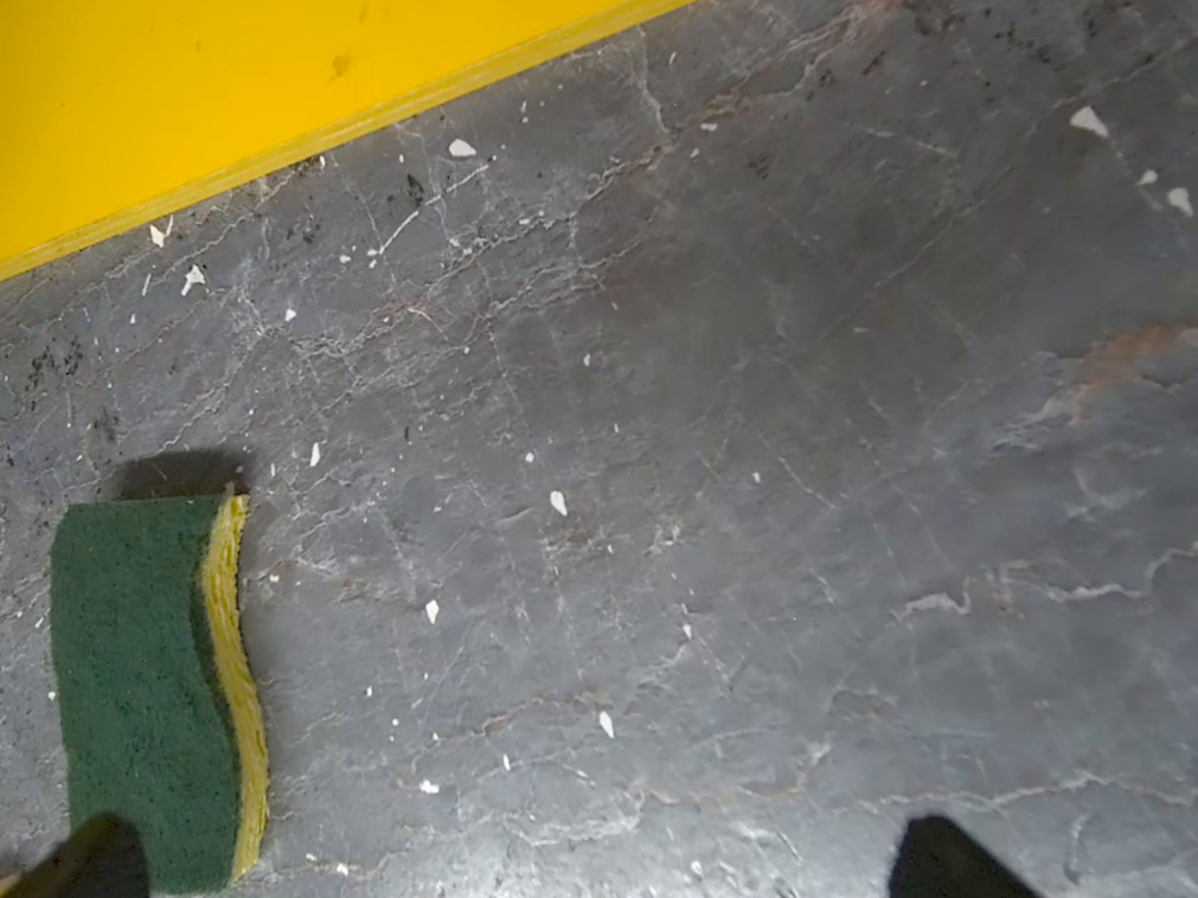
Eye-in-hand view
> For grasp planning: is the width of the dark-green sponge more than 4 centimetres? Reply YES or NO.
YES
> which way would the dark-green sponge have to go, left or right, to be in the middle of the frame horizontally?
right
